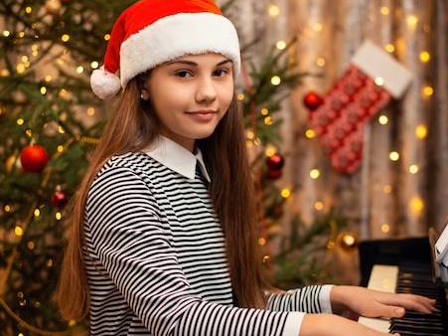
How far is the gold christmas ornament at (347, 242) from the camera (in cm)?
304.9
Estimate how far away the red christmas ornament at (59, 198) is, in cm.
223.4
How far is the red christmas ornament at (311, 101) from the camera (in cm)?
320.7
